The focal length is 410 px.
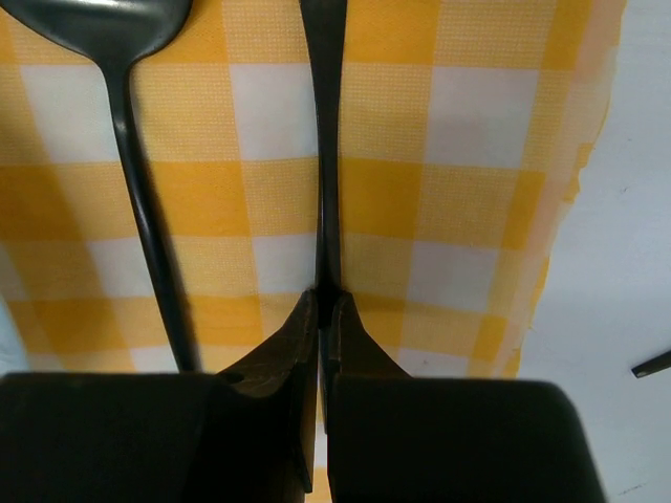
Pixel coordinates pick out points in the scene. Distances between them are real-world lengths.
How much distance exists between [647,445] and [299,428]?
241 mm

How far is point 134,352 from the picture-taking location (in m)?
0.155

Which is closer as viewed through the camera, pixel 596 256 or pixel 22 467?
pixel 22 467

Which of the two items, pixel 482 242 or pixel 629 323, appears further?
pixel 629 323

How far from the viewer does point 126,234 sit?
126 millimetres

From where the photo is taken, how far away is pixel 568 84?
0.107m

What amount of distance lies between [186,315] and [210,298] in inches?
0.50

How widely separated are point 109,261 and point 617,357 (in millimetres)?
203

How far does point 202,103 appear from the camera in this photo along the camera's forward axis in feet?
0.348

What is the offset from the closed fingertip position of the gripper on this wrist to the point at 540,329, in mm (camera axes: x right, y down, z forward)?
(85, 14, 16)

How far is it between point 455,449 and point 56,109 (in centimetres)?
12.3

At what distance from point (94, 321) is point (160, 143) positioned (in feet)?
0.246

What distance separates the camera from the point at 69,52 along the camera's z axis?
98 millimetres

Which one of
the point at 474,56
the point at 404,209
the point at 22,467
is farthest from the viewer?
the point at 404,209

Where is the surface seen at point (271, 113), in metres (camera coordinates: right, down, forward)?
(-0.019, -0.036, 0.108)

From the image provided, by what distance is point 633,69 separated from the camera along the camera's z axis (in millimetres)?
112

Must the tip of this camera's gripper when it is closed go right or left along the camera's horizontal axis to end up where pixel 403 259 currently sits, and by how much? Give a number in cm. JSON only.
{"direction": "right", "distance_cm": 2.5}

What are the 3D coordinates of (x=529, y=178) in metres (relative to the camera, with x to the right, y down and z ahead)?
(0.054, -0.020, 0.119)

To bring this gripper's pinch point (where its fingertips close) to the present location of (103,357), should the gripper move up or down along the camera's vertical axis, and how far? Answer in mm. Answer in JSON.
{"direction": "down", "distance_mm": 23}

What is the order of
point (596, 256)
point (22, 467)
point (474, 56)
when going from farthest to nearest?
point (596, 256), point (474, 56), point (22, 467)

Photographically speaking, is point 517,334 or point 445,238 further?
point 517,334

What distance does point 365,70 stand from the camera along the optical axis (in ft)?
0.338

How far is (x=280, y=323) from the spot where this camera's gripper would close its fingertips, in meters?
0.019

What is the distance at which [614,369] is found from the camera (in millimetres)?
180

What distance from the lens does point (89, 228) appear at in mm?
125

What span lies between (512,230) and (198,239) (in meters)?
0.098

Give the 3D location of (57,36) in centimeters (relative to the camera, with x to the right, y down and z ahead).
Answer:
(-6.7, -4.9, 9.4)
